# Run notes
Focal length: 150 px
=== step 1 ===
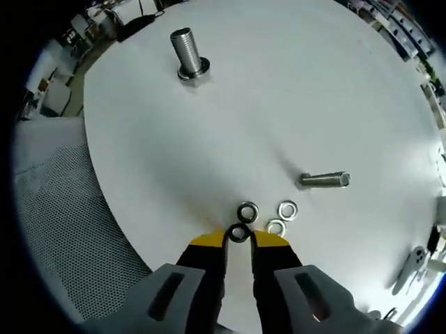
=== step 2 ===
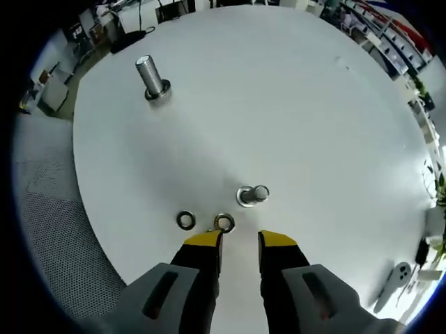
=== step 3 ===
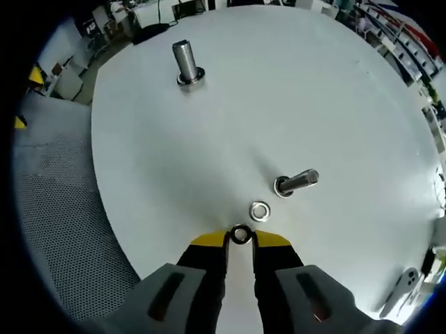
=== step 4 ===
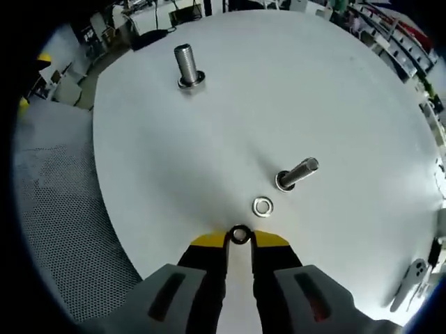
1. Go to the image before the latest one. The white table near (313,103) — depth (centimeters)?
15.6 cm
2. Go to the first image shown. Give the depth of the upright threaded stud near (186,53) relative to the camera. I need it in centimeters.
9.8 cm
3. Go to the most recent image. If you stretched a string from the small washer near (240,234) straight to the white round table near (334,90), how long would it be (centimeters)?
24.6 cm
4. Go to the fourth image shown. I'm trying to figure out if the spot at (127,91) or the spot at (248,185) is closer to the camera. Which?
The spot at (248,185)
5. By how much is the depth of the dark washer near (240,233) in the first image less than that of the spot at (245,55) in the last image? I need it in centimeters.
7.3 cm
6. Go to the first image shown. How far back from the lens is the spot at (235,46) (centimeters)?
14.8 cm
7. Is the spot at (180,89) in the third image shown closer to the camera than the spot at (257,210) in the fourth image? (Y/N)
N
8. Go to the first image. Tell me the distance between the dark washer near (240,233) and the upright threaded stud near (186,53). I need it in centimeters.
16.8 cm
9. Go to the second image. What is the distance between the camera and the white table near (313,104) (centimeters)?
17.1 cm
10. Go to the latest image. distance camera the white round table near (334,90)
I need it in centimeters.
17.4 cm
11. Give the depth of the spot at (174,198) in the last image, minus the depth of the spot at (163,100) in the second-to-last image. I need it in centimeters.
-2.7 cm
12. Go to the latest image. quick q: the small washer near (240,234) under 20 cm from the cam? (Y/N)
Y
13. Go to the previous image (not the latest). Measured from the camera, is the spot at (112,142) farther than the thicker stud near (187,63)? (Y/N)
Y
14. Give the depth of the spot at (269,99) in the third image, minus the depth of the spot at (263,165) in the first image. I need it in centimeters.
2.8 cm
